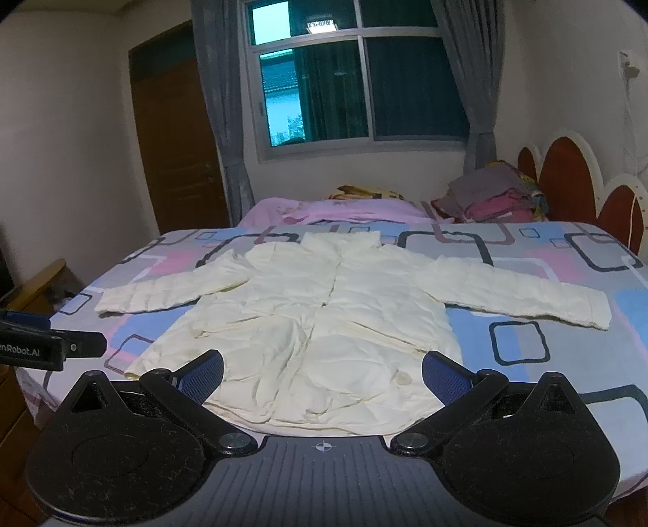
Distance of the surface at column 100, row 284 from camera < 40 centimeters?
Answer:
No
Next: depth of the surface at column 242, row 129 minus depth of the surface at column 350, row 504.
Answer:
Around 204.7 centimeters, I think.
From where this photo was taken, how far away is the surface at column 86, row 190?
Answer:
About 182.5 centimeters.
Along the viewing direction, how far away is the surface at column 363, row 362?
Answer:
It's roughly 39.4 centimeters from the lens.
